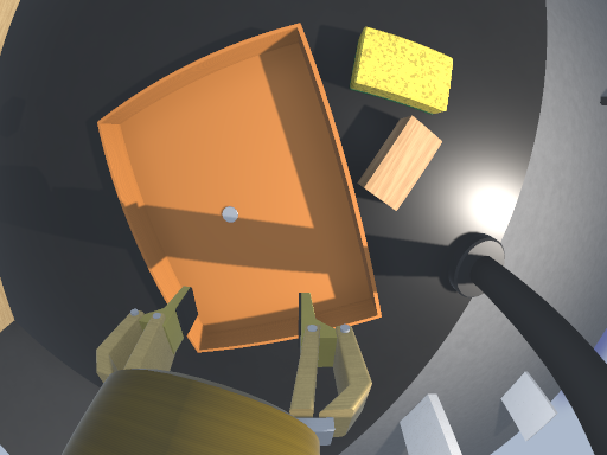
Prompt: How far does the tray at pixel (x=257, y=167) lie from the point of view of this shot (inches)?
Response: about 10.2 inches

Prompt: How far does the sponge at pixel (x=401, y=71) lie from the point of view of this shot (inches)?
Response: about 7.8 inches

Prompt: How far does the coin at pixel (x=230, y=213) lie from the point of view of this shot (inches)?
Response: about 10.8 inches

Prompt: How far does the block at pixel (x=400, y=161) lie from the point of view of this shot (inches)?
Response: about 8.9 inches

Prompt: How far does the spot at pixel (x=115, y=300) lie from the point of view of this shot (inches)?
Response: about 12.9 inches

Prompt: How far does the spot at pixel (x=248, y=20) lie from the point of view of this shot (inches)?
Response: about 8.3 inches

Prompt: Find the distance between the spot at pixel (x=375, y=223) and the camera. Use inches.
Response: about 11.0 inches

